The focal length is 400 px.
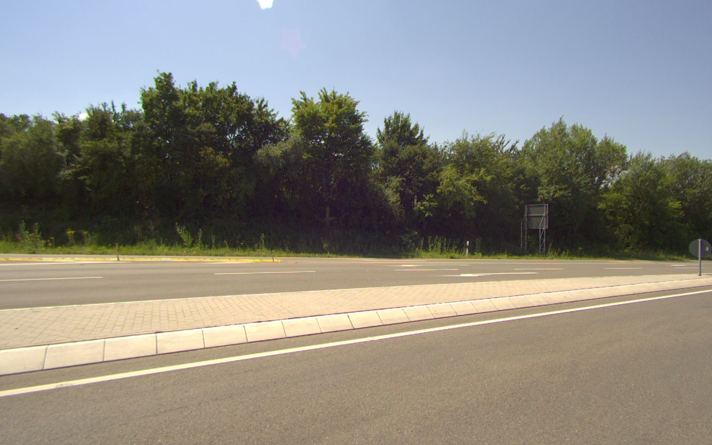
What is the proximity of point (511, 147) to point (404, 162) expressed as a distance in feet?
70.5

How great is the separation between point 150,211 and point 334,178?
1328cm

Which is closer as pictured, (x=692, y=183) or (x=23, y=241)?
(x=23, y=241)

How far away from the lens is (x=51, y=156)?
2380cm

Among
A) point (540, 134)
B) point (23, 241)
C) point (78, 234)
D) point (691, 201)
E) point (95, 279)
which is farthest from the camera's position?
point (691, 201)

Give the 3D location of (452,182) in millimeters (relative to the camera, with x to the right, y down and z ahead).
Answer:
(7267, -2935, 29959)

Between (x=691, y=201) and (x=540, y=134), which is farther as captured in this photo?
(x=691, y=201)

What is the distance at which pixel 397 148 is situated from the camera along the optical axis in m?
32.5

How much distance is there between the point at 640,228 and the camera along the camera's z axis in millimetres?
46270

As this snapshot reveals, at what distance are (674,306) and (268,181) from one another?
78.5 ft

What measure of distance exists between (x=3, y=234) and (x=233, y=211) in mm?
11961

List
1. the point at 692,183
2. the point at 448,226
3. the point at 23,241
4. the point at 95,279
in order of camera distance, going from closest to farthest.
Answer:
the point at 95,279 < the point at 23,241 < the point at 448,226 < the point at 692,183

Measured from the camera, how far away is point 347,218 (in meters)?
29.3

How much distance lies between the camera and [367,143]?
27.3 metres

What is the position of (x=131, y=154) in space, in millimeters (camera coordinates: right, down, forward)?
(-13774, -4045, 24211)

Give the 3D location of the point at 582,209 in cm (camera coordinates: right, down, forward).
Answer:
(2364, -128, 4163)

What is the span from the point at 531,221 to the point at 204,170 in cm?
2528

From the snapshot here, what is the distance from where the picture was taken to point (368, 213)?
97.5 feet

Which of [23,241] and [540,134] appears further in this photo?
[540,134]

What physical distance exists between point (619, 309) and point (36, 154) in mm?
29290

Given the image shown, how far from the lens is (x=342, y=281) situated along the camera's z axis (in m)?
9.67

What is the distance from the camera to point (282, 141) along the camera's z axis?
25.9 meters

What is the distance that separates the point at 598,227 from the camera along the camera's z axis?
4118 cm
